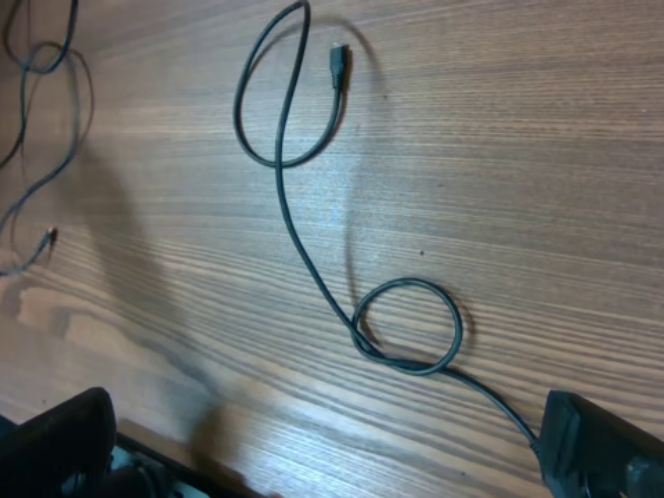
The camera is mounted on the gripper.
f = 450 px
How much farther from the camera is the spot at (316, 194) than the spot at (623, 367)?
Answer:
Approximately 4.9 in
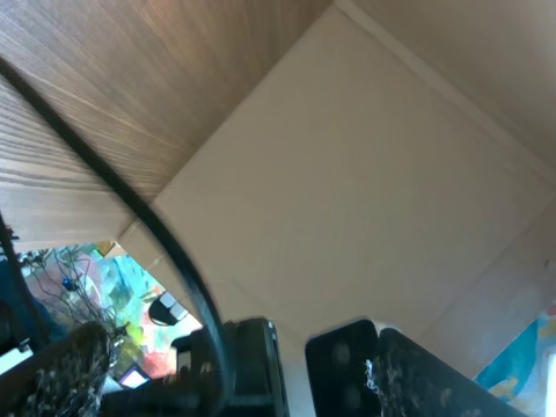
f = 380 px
How much farther from the camera is the spot at (141, 329) than the spot at (480, 42)?
Answer:
Approximately 63.5 in
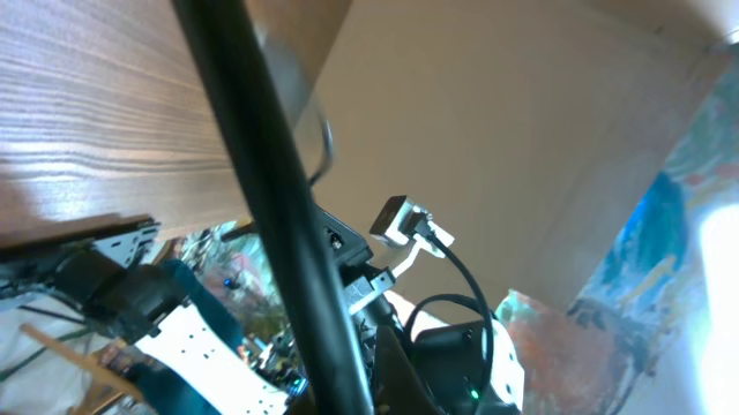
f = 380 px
How much farther from the camera is the spot at (505, 85) than the spot at (97, 314)?
Answer:
Approximately 15.8 in
